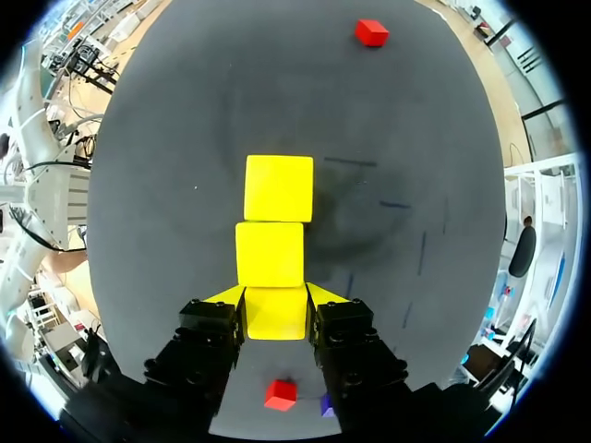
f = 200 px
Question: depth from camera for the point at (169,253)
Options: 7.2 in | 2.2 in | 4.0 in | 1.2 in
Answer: 7.2 in

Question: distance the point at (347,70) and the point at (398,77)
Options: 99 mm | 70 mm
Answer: 70 mm

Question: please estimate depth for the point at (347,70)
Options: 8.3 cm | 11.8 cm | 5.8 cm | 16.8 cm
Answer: 16.8 cm

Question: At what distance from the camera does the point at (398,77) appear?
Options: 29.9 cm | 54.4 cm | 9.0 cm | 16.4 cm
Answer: 16.4 cm

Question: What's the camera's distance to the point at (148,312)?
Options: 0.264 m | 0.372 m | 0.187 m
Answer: 0.187 m

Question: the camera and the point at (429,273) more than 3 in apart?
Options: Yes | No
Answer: Yes

